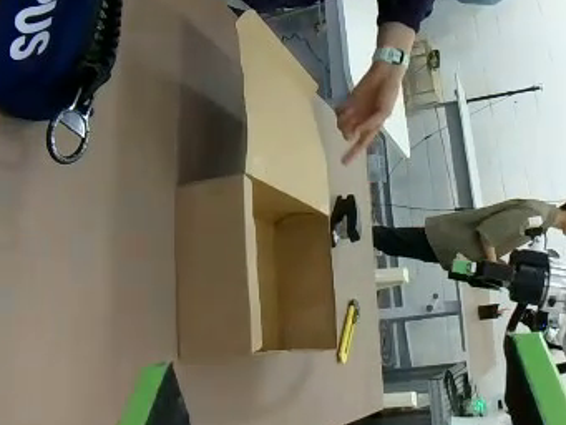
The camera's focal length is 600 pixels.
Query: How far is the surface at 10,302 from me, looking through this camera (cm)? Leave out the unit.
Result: 41.3
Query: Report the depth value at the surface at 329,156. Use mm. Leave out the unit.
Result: 1104
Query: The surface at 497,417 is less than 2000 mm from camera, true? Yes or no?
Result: No.
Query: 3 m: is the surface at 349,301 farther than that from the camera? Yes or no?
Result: No.
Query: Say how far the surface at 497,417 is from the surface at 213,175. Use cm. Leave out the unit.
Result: 272.3
